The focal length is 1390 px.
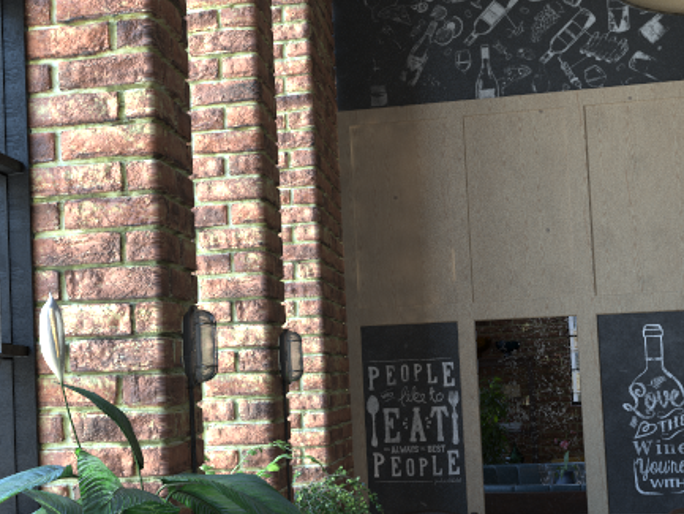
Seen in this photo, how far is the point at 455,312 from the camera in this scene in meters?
5.67

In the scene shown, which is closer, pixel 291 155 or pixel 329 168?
pixel 291 155

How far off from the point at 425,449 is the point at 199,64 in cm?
236

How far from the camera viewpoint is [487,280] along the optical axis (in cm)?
567

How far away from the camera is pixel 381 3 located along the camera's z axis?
583cm

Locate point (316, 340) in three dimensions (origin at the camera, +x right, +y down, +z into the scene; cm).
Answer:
(-9, 29, 492)

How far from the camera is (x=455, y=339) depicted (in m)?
5.66

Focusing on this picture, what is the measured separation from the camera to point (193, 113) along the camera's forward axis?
378 cm

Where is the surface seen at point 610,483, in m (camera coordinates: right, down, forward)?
(1.01, 0.87, 5.56)

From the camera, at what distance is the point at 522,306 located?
18.5 ft

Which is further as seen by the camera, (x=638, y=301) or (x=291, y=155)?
(x=638, y=301)

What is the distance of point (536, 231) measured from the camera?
567 cm

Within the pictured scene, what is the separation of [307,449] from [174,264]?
2.34m

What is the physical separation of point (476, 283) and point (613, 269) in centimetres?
51

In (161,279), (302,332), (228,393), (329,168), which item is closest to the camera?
(161,279)

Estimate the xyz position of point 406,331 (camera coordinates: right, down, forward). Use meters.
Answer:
(0.25, 0.30, 5.69)

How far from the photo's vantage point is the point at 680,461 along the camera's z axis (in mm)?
5541

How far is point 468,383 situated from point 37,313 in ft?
10.8

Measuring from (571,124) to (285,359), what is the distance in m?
2.28

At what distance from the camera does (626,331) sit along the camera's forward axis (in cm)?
560

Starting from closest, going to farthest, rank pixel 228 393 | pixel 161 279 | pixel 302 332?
1. pixel 161 279
2. pixel 228 393
3. pixel 302 332

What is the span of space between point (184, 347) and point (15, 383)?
33cm

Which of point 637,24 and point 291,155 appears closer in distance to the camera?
point 291,155
